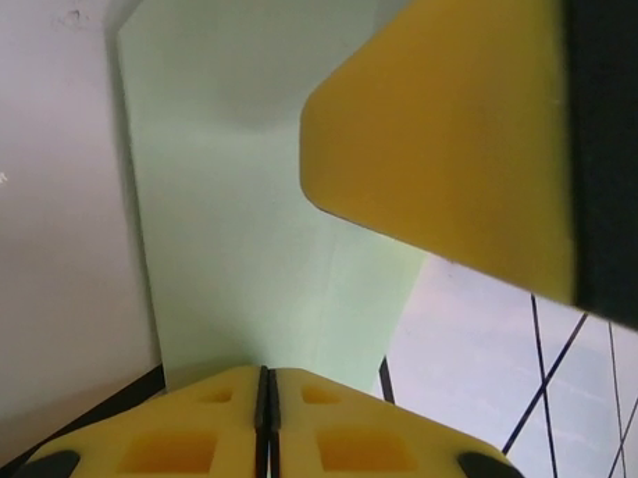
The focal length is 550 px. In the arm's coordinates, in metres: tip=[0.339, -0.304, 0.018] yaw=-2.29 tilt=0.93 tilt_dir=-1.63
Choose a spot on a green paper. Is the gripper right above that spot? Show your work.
Green paper: pixel (262, 279)
Where the gripper would land: (232, 381)
Error right in the picture ≈ 0.006 m
Error up in the picture ≈ 0.019 m
Picture right, in the arm's axes = (cos(yaw), sin(yaw)) = (cos(-2.29), sin(-2.29)) = (-0.659, -0.752)
Picture up, in the arm's axes = (-sin(yaw), cos(yaw)) = (0.752, -0.659)
Move = error right × picture right + error up × picture up = 0.006 × (-0.659, -0.752) + 0.019 × (0.752, -0.659) = (0.010, -0.017) m
Goal = tip + move = (0.339, -0.304) + (0.010, -0.017) = (0.349, -0.321) m
Length of the move = √(0.010² + (-0.017)²) = 0.01972 m
Lined up (within 0.02 m)? 0.01972 < 0.02, so yes
